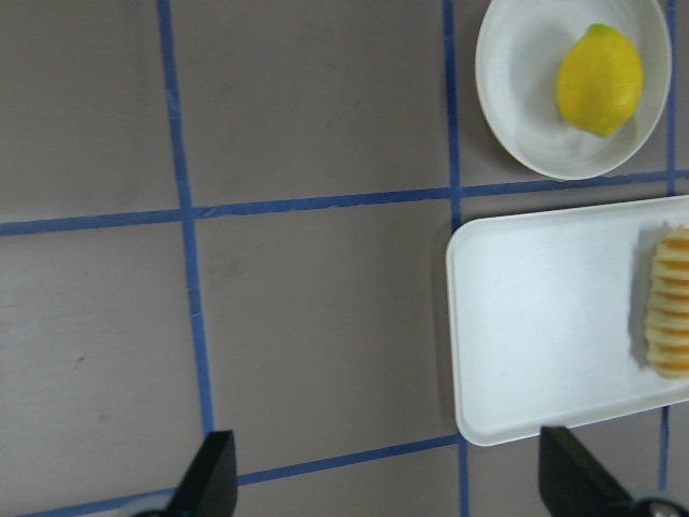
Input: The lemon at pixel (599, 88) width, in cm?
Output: about 7.0 centimeters
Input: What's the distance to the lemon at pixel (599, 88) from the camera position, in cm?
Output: about 41.0 centimeters
